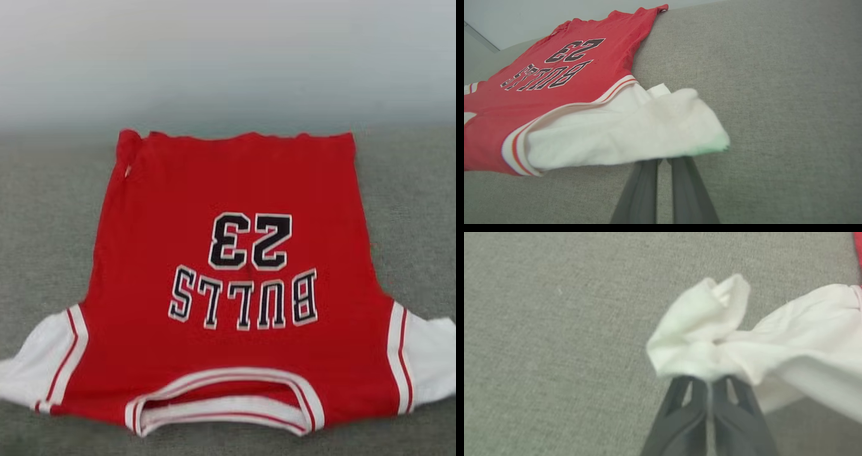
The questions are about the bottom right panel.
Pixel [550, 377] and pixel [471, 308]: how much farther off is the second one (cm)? about 3.5 cm
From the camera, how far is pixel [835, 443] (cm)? about 16.2 cm
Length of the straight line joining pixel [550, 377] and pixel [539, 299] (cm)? about 5.9 cm
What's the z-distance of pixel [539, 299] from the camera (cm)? about 23.1 cm
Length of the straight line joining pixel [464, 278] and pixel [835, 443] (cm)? about 23.7 cm
